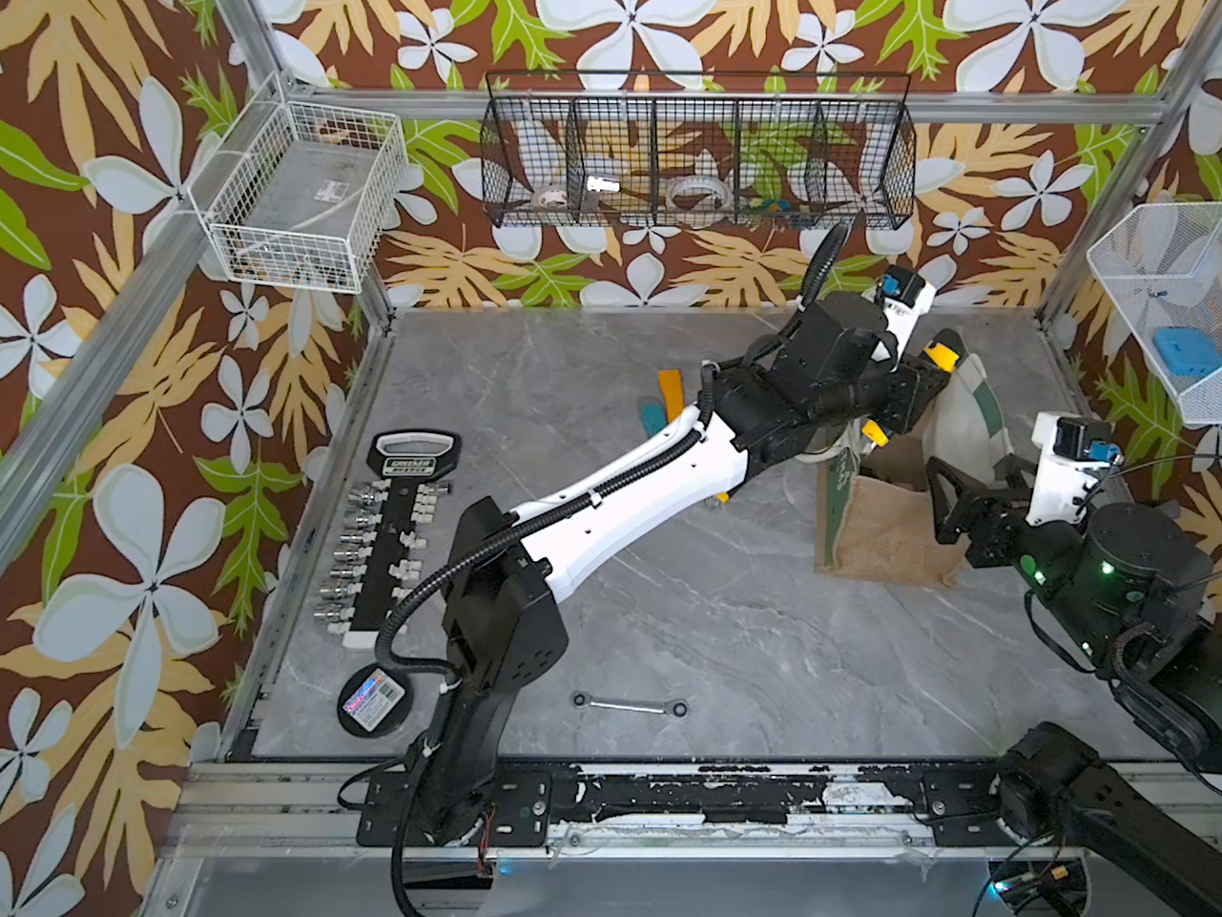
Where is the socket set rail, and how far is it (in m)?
(402, 464), 1.013 m
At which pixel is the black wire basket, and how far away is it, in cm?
(755, 148), 97.9 cm
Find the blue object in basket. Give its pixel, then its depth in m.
(1187, 352), 0.818 m
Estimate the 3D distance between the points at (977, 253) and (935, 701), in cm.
71.0
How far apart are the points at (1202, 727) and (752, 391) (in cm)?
36.8
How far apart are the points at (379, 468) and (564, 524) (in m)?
0.63
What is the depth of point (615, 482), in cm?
50.3
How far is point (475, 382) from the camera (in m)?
1.13
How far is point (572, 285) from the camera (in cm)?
122.5
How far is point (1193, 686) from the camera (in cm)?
45.2
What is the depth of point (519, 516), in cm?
49.4
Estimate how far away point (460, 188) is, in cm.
106.7
